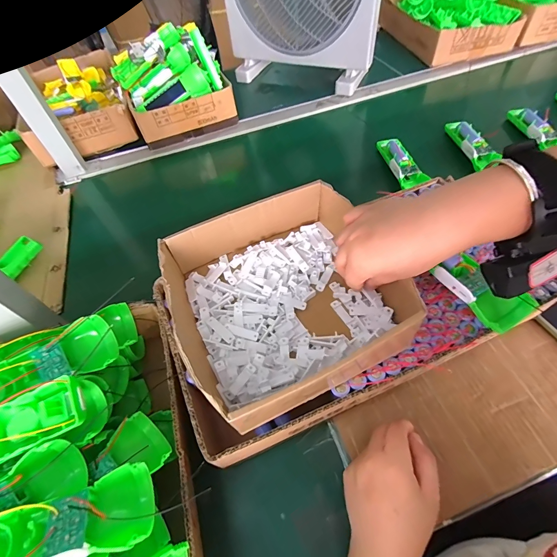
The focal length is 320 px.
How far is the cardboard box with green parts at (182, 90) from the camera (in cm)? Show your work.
Edges: (153, 31), (202, 132)
Physical size ~ 24.4 cm
Size in pixels = sqrt((202 - 153)**2 + (132 - 31)**2) = 112 px
Distance = focal length * physical size / size in pixels = 320 * 24.4 / 112 = 69.7 cm
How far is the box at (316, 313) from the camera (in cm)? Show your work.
Edges: (195, 388), (410, 278)
Physical size ~ 24.8 cm
Size in pixels = sqrt((410 - 195)**2 + (388 - 278)**2) = 242 px
Distance = focal length * physical size / size in pixels = 320 * 24.8 / 242 = 32.8 cm
